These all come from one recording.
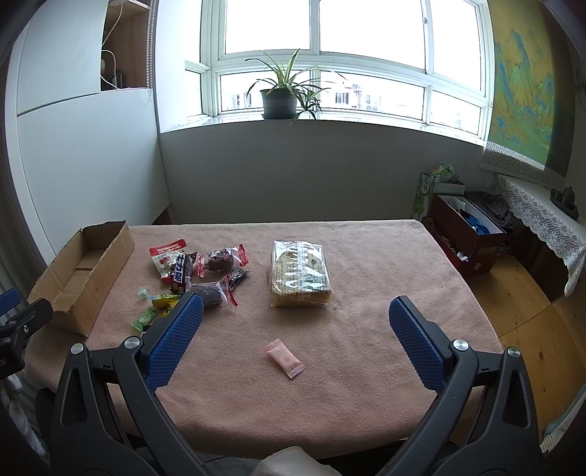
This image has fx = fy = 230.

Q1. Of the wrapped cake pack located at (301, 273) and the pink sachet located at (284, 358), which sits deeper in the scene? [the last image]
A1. the wrapped cake pack

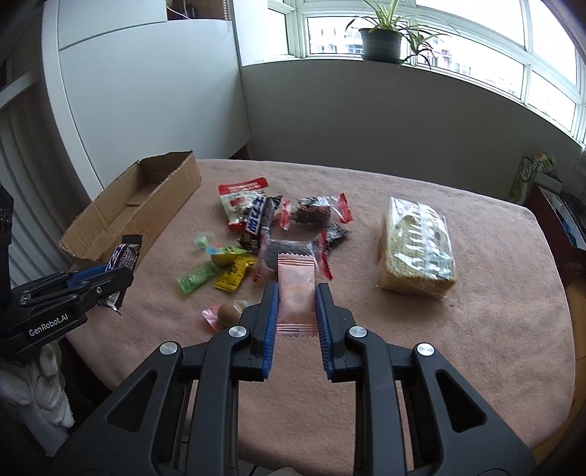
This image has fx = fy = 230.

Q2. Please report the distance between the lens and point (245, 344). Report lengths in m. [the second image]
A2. ~0.073 m

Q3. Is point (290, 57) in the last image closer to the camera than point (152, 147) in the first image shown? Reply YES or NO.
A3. NO

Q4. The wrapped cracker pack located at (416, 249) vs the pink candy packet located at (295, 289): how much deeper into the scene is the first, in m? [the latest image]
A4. ~0.071 m

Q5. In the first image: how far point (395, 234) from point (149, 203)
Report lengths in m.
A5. ~0.811 m

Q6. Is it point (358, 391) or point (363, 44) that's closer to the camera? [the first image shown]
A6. point (358, 391)

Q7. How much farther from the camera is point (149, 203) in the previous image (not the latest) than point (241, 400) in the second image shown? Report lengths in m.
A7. 0.576 m

